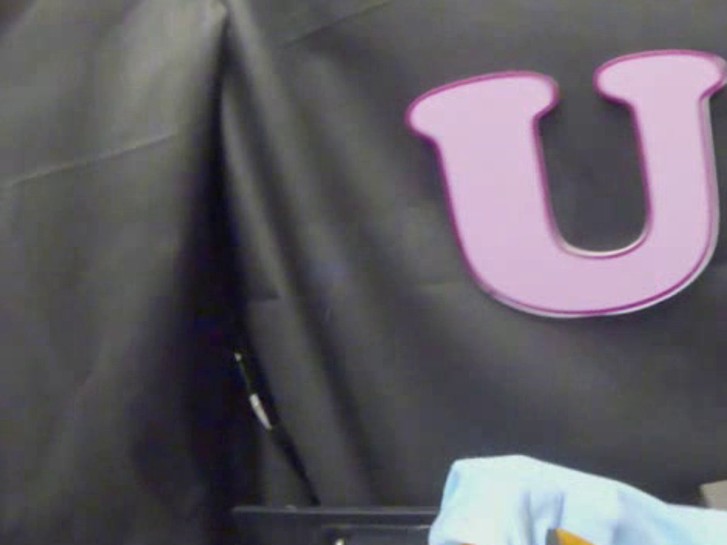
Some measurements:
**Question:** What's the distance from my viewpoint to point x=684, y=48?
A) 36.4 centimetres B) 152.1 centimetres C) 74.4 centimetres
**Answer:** A) 36.4 centimetres

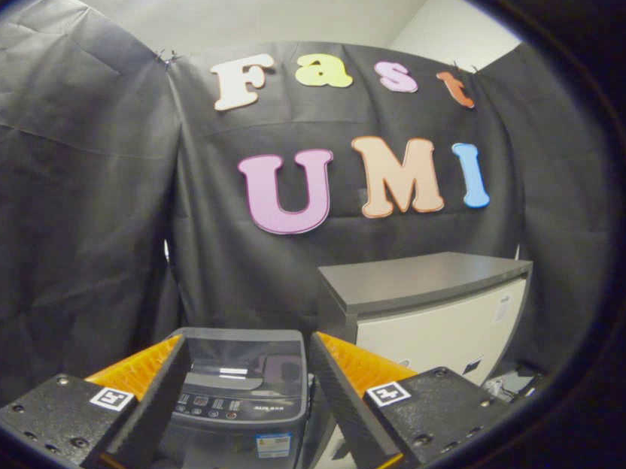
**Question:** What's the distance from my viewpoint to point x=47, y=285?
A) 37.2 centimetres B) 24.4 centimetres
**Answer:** B) 24.4 centimetres

